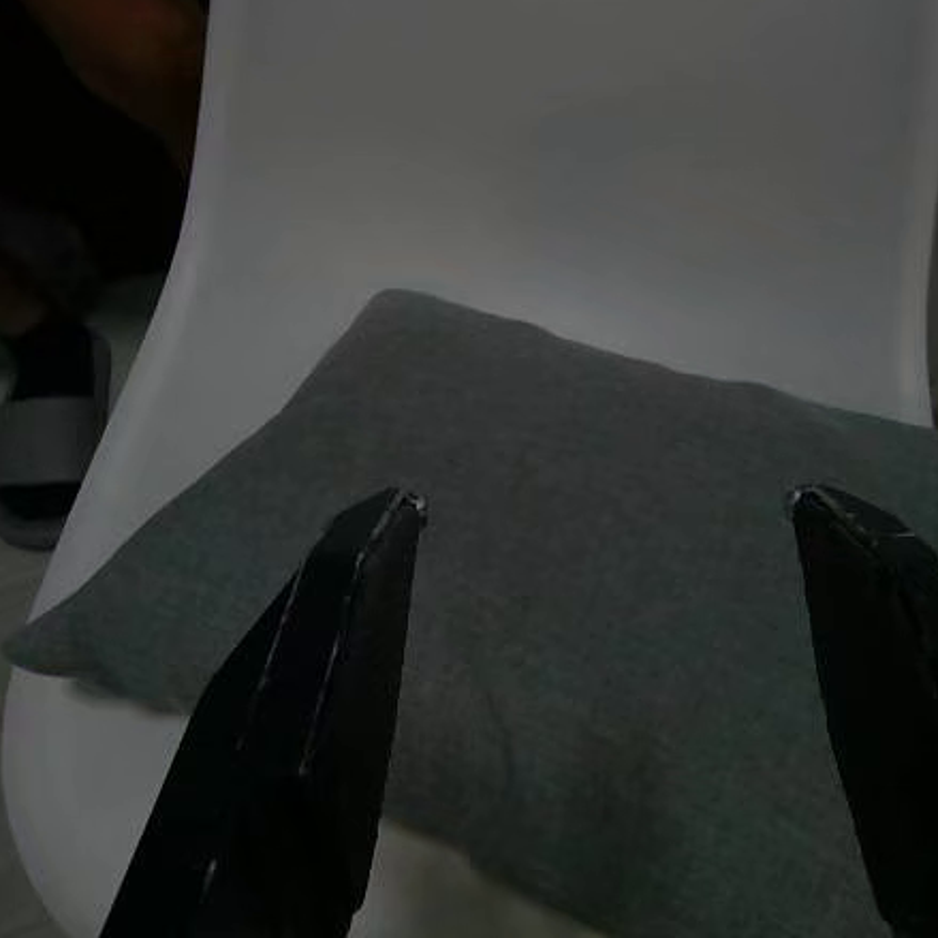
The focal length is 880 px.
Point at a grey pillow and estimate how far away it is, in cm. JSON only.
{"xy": [612, 736], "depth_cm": 29.4}
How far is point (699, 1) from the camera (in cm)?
43.9
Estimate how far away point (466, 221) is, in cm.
50.5
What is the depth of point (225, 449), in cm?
46.8
